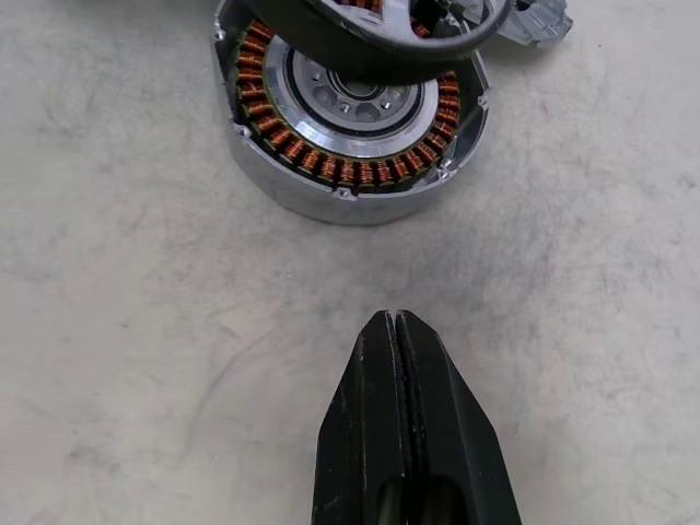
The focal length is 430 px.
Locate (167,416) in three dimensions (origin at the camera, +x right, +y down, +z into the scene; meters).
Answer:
(-0.045, 0.039, 0.107)

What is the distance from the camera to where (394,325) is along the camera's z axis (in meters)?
0.091

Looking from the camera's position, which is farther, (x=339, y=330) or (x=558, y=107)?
(x=558, y=107)

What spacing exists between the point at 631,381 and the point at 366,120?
12.7 cm

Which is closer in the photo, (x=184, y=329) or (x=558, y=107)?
(x=184, y=329)

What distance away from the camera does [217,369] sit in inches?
4.45

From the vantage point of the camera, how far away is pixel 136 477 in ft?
0.334

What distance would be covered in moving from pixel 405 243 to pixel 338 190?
33mm

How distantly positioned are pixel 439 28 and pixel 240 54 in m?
0.065

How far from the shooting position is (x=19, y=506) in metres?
0.095

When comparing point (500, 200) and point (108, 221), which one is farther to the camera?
point (500, 200)

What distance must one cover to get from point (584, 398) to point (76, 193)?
0.168m

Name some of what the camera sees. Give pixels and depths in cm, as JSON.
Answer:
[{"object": "housing", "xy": [351, 142], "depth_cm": 11.9}, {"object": "rotor", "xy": [373, 38], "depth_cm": 7.1}]

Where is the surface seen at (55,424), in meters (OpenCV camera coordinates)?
(-0.069, 0.039, 0.100)

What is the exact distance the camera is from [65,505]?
0.318 ft

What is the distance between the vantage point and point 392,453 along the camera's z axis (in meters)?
0.061

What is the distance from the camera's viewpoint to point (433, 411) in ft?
0.219

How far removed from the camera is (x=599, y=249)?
6.20 inches
